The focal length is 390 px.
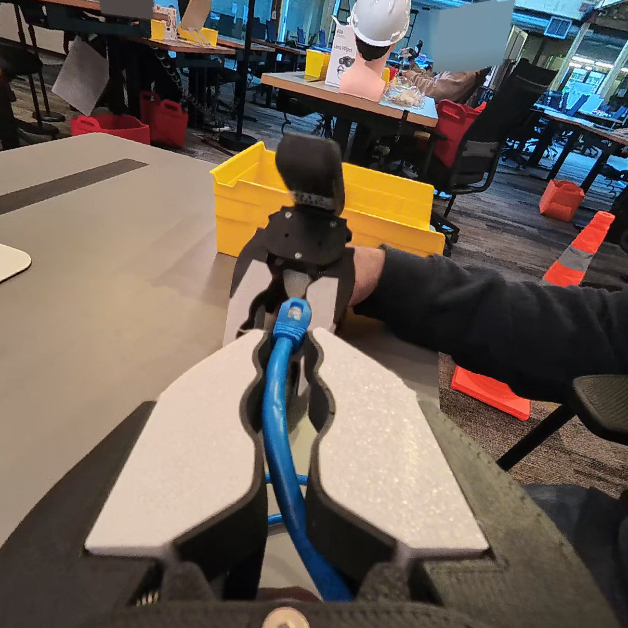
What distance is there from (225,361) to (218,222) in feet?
1.417

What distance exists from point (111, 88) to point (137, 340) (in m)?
3.449

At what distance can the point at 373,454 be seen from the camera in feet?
0.254

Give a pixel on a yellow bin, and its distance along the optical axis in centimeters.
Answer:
(386, 206), 65.4 centimeters

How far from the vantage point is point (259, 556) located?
0.709 feet

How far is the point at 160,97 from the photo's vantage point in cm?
348.1

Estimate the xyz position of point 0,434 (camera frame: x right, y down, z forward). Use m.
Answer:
(-0.217, 0.083, 0.243)

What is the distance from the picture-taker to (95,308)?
0.378 m

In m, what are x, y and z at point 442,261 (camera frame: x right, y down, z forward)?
(0.125, -0.048, 0.405)

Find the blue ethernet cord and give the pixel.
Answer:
(278, 443)

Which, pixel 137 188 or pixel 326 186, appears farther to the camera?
pixel 137 188

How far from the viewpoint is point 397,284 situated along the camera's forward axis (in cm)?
40.1

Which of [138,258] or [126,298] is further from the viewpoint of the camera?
[138,258]

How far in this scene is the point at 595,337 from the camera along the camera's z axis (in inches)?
14.94

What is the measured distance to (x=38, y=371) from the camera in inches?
11.63

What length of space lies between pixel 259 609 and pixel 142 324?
36.7 centimetres

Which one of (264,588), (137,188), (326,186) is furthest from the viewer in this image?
(137,188)

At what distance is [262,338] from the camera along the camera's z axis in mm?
117

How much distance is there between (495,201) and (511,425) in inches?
134.77
